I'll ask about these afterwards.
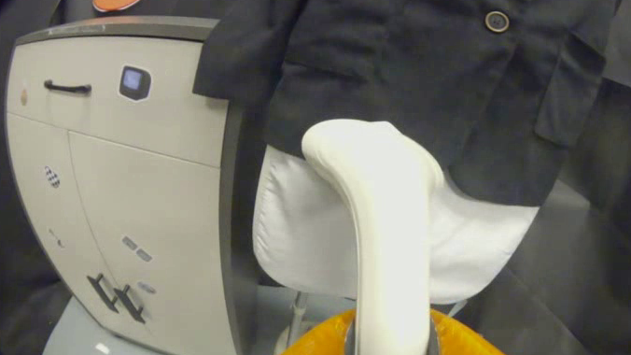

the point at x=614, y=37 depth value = 42.6 cm
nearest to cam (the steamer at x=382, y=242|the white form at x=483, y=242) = the steamer
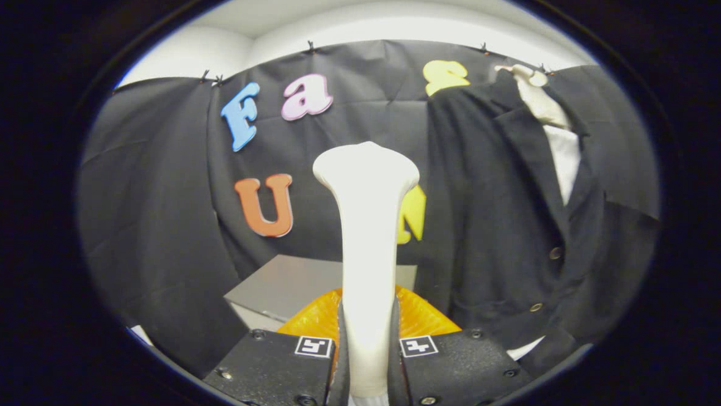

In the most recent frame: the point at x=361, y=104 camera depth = 60.6 cm
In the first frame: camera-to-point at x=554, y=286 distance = 66.3 cm
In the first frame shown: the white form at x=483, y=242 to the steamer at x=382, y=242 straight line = 25.0 cm
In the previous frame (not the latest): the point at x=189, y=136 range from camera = 30.0 cm
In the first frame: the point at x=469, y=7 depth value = 20.1 cm
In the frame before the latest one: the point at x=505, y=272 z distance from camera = 86.9 cm
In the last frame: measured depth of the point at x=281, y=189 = 70.7 cm
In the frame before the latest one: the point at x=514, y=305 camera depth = 80.2 cm
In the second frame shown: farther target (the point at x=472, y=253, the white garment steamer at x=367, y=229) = the point at x=472, y=253
